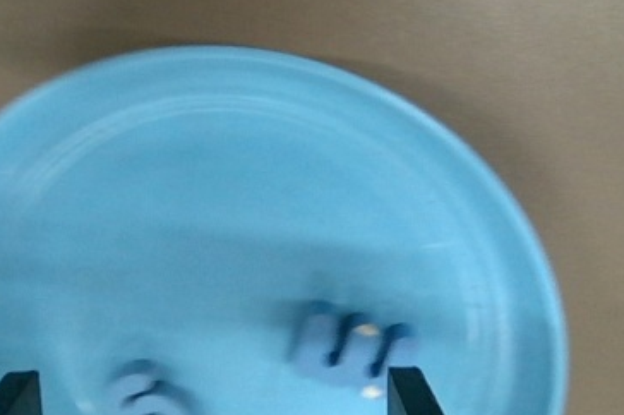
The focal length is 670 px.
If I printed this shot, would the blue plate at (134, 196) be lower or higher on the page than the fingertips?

The blue plate at (134, 196) is higher in the shot.

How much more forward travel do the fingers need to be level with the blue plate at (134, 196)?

Roughly 46 mm ahead of the tips.

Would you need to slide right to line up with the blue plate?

nope

